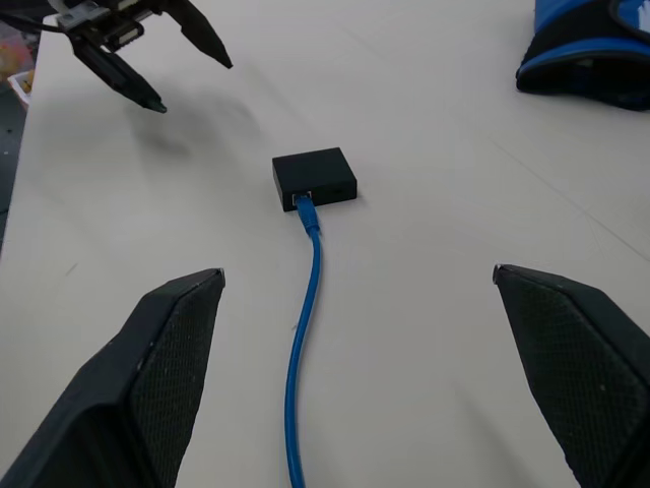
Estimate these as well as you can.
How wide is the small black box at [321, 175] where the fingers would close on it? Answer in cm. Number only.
5.5
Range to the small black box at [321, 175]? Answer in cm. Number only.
28.9
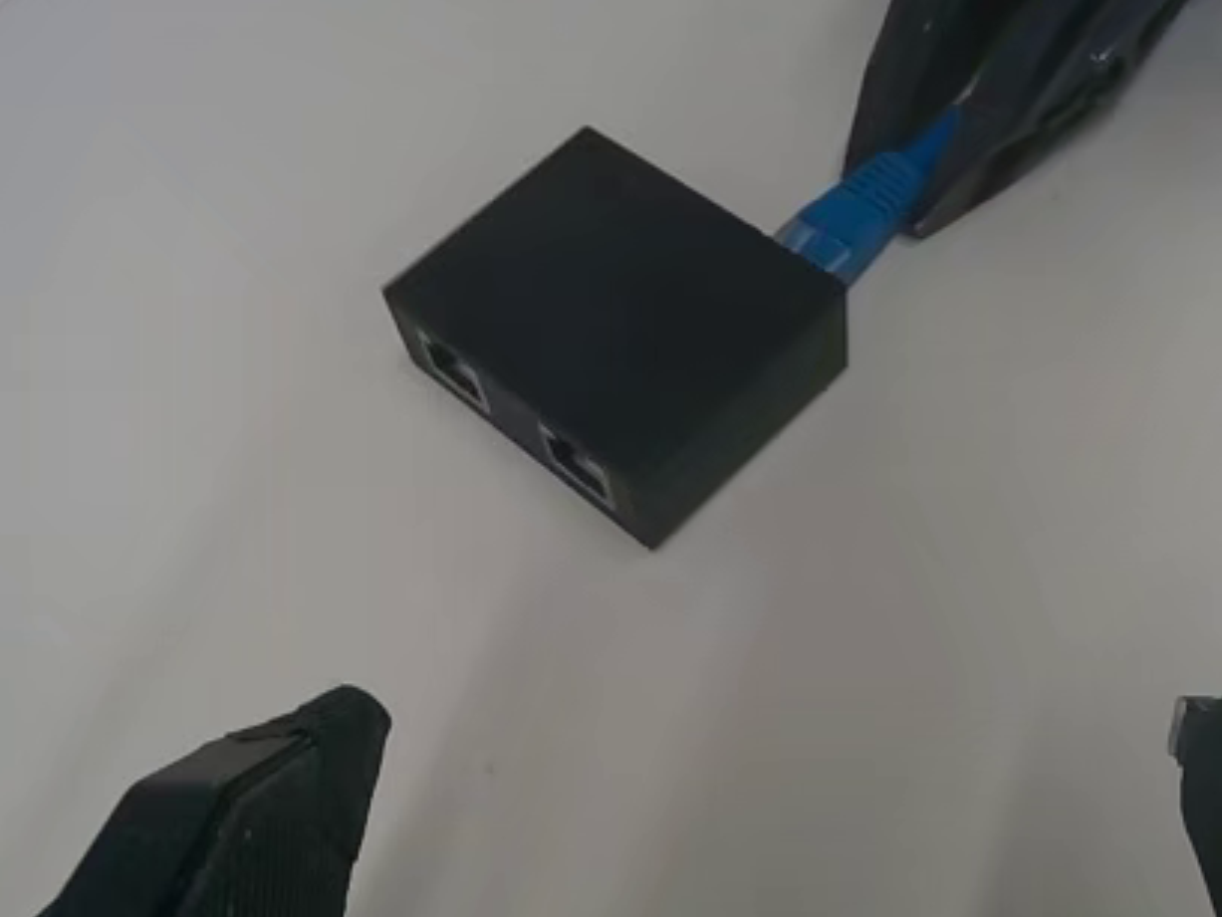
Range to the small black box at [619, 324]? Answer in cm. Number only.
17.3
